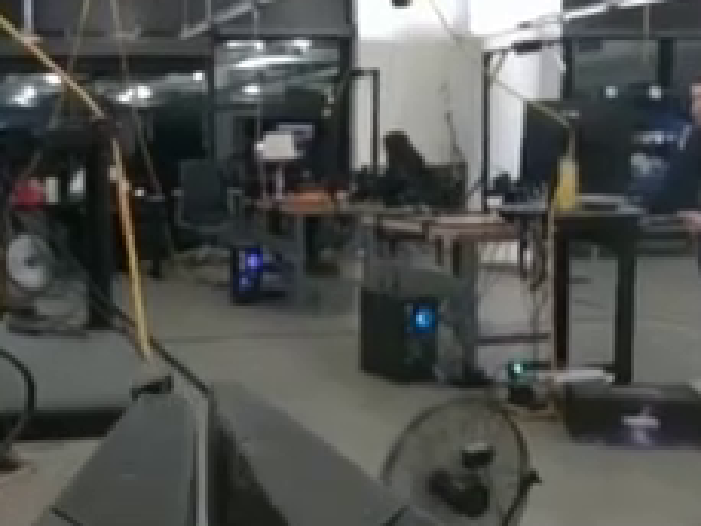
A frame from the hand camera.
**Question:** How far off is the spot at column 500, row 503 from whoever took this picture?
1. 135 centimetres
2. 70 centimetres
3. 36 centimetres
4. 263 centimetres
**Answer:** 4.

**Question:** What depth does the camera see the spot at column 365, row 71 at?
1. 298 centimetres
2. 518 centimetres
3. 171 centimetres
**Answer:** 2.

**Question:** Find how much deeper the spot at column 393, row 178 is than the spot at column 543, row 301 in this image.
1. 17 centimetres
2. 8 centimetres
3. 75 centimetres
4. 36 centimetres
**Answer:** 3.

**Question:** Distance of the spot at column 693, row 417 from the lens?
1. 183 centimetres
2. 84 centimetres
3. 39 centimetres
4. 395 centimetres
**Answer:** 4.

